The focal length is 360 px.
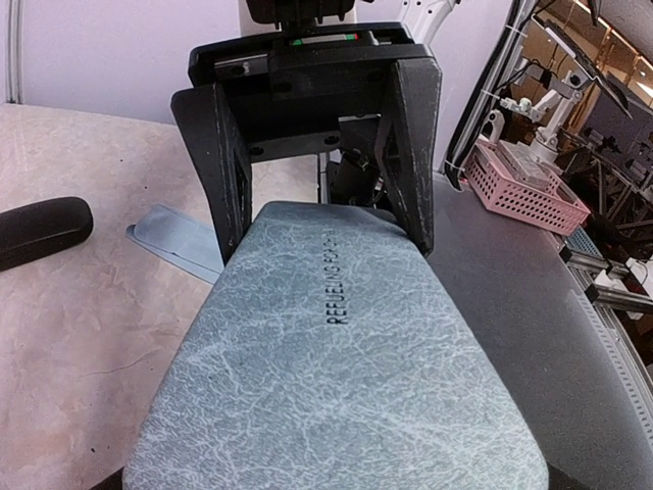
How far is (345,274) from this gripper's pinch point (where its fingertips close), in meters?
0.04

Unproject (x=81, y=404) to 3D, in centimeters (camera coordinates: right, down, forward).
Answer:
(-18.8, 12.1, 21.1)

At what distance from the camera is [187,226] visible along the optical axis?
1.315 ft

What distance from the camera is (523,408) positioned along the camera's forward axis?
323mm

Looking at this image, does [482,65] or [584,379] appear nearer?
[584,379]

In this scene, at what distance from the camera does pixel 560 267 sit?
1.961ft

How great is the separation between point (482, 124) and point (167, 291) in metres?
0.66

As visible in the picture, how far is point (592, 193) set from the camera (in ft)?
11.08

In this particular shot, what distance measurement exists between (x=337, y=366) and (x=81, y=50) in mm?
813

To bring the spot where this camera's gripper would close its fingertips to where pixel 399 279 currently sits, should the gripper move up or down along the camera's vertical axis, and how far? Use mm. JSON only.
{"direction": "up", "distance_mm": 41}

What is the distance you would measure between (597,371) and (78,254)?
0.68 m

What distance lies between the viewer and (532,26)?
623 mm

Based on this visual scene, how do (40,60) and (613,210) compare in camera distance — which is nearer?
(40,60)

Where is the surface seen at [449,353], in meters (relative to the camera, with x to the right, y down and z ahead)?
(0.024, 0.022, 0.067)

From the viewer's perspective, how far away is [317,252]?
111 millimetres

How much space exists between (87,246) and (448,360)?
1.271ft

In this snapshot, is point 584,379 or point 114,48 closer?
point 584,379

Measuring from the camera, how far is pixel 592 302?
1.750 ft

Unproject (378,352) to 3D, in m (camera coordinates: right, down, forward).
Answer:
(0.010, 0.021, 0.067)

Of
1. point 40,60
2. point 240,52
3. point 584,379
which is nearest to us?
point 240,52

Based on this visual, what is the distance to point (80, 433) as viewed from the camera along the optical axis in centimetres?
19.4

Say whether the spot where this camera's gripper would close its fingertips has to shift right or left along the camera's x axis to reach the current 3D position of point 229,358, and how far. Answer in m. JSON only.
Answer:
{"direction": "left", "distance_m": 0.020}

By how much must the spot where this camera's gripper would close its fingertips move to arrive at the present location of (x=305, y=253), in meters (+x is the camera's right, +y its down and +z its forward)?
(-0.008, -0.048, 0.015)

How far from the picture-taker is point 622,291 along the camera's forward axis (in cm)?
55.3

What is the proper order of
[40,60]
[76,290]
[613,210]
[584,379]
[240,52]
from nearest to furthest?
[240,52]
[76,290]
[584,379]
[40,60]
[613,210]

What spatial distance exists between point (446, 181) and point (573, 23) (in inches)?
181.32

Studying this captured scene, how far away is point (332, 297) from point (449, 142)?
28.74 inches
